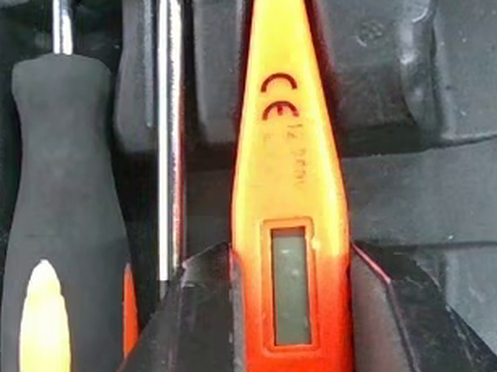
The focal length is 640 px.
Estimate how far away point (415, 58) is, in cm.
9.8
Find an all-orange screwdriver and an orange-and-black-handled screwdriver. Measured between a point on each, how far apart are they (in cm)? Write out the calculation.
All-orange screwdriver: pixel (291, 245), depth ≈ 9.1 cm
Orange-and-black-handled screwdriver: pixel (58, 308), depth ≈ 10.6 cm
Offset in the image plane ≈ 3.9 cm
Depth offset = 10.6 - 9.1 = 1.5 cm
Straight-line distance = √(offset in the image plane² + depth offset²) = √(3.9² + 1.5²) = 4.2 cm
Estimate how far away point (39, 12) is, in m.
0.120
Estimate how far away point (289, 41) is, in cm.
10.0
